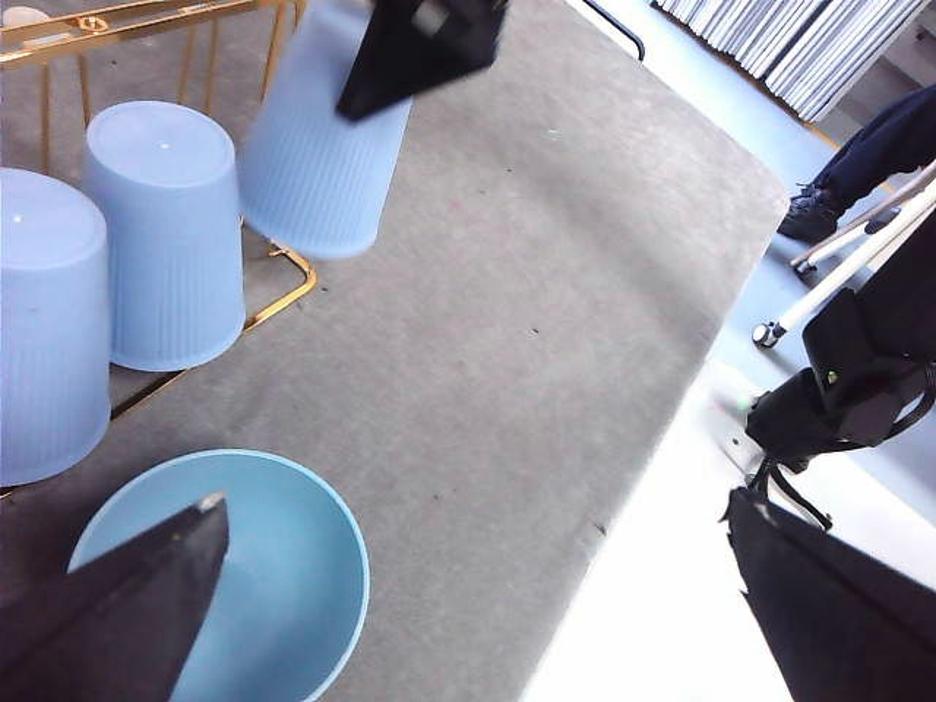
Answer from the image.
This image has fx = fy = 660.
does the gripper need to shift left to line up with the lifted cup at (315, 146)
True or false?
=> True
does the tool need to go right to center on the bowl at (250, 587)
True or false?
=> False
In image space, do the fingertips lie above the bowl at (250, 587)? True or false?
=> True.
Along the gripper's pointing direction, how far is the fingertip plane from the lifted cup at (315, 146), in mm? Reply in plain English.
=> Ignoring sideways offset, the lifted cup at (315, 146) is ahead of the fingertips along the gripper's pointing direction by 239 mm.
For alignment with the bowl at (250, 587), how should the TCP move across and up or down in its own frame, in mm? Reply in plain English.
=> Aligning the claw with the bowl at (250, 587) in the gripper frame takes 112 mm to the left and 150 mm down.
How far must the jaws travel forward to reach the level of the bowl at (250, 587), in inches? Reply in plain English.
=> The approach-axis offset between the TCP and the bowl at (250, 587) is 6.3 in.
